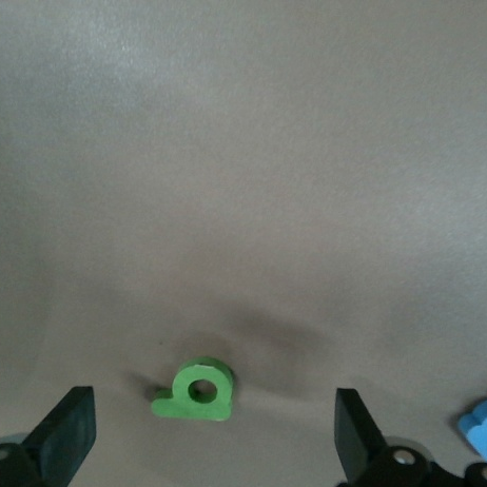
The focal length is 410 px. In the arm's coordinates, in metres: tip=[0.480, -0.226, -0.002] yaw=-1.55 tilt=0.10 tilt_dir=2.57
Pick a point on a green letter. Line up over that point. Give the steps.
Green letter: at (196, 392)
Spot straight below the gripper: (215, 410)
Gap right in the image: about -0.008 m
Gap up in the image: about 0.005 m
Image right, in the arm's axes = (cos(yaw), sin(yaw)) = (cos(-1.55), sin(-1.55)) = (0.021, -1.000)
Image up, in the arm's axes = (-sin(yaw), cos(yaw)) = (1.000, 0.021)
Move = gap right * image right + gap up * image up = -0.008 * (0.021, -1.000) + 0.005 * (1.000, 0.021) = (0.005, 0.008) m
Target = tip + move = (0.480, -0.226) + (0.005, 0.008) = (0.485, -0.218) m
Length of the move = sqrt(0.005^2 + 0.008^2) = 0.009 m
Lined up before moving (within 0.02 m)? 0.009 < 0.02, so yes
